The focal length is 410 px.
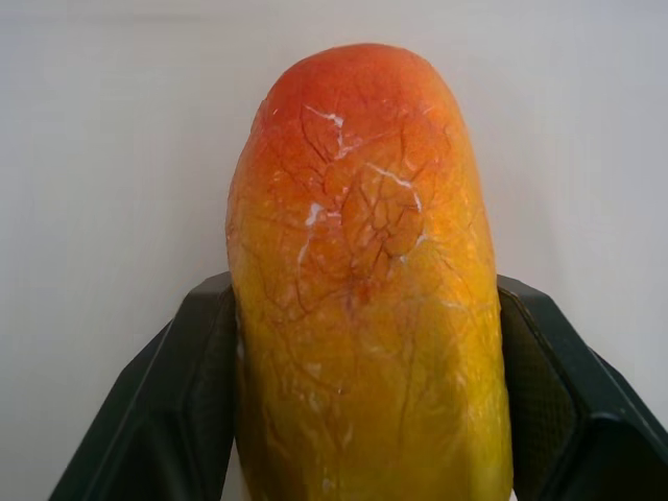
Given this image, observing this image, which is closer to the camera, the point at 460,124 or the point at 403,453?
the point at 403,453

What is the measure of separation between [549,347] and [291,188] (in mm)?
48

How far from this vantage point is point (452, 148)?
0.071 m

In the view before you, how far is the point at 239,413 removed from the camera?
0.071 metres

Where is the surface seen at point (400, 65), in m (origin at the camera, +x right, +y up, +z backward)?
(0.013, 0.033, -0.074)

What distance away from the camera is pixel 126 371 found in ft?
0.200

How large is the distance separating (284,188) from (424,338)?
3.2cm

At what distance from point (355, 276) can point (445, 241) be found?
0.015 m

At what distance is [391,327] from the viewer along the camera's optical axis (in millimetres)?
61

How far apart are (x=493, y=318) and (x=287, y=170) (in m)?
0.042

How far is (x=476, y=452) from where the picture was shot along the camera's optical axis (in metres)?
0.060

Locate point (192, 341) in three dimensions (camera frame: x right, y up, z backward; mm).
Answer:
(-21, -14, -63)

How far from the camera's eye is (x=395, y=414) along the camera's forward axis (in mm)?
59

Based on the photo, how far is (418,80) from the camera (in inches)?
2.91

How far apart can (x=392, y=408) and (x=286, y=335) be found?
0.063 feet

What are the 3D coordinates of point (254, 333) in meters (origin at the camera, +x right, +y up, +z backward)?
(-0.012, -0.014, -0.067)

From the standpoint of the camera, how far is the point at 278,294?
0.065m

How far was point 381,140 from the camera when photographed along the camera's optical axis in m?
0.068
